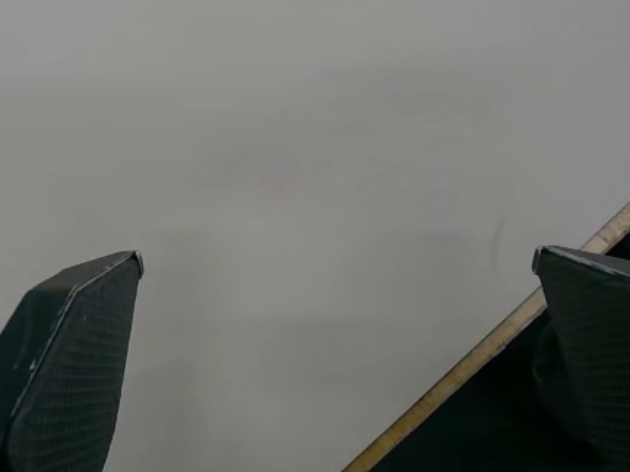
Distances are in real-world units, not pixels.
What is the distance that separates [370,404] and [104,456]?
5.6 centimetres

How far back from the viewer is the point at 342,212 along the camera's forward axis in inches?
5.27

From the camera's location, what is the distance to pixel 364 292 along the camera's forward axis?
12.7 cm

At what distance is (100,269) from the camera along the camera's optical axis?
8.3 cm

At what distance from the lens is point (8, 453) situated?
54 millimetres

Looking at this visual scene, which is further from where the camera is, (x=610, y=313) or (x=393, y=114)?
(x=393, y=114)

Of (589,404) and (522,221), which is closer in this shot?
(589,404)

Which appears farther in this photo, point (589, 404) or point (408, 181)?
point (408, 181)

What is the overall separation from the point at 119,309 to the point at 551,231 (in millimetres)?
93

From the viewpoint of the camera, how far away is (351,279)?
0.420 feet

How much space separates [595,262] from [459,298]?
0.042 m

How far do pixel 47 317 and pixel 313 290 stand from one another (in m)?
0.070

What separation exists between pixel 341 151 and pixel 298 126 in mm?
13

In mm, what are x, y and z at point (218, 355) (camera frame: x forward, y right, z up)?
(122, -21, -25)

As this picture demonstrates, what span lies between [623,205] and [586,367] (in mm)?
57

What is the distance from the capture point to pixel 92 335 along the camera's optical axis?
0.245ft

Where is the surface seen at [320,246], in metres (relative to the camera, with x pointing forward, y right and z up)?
(0.131, 0.001, -0.002)

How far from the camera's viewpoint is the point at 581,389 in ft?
0.298

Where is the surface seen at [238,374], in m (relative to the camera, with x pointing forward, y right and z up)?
(0.121, -0.016, -0.029)

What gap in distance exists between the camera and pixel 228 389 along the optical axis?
119 mm

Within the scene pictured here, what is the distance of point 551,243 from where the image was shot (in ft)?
0.422
